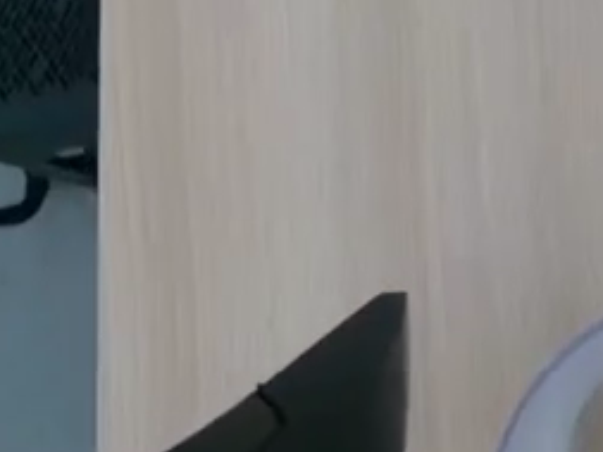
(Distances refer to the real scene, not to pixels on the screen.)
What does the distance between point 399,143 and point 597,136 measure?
0.054m

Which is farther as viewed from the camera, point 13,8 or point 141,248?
point 13,8

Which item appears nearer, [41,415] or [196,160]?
[196,160]

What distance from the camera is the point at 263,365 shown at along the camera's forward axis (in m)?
0.215

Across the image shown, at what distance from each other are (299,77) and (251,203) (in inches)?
1.51

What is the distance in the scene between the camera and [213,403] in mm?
218

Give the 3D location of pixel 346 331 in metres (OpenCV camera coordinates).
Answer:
(0.006, 0.013, 0.093)

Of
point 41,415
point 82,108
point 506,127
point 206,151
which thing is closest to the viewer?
point 506,127

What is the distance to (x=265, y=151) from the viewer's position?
0.223m

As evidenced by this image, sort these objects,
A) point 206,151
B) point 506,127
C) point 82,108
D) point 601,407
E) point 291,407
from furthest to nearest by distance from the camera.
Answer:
1. point 82,108
2. point 206,151
3. point 506,127
4. point 601,407
5. point 291,407

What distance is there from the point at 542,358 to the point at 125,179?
0.128m

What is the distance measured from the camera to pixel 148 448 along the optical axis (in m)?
0.221

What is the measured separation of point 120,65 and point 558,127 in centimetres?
13.0

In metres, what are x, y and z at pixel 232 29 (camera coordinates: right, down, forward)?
(-0.019, -0.057, 0.231)

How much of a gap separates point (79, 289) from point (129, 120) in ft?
3.890

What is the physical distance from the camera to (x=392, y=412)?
0.090 meters

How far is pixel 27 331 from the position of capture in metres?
1.396

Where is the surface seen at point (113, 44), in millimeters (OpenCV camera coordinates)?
(-54, -54, 242)

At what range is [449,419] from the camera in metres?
0.195

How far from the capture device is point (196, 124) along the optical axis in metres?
0.231

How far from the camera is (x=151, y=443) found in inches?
8.70

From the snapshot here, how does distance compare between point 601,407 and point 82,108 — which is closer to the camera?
point 601,407
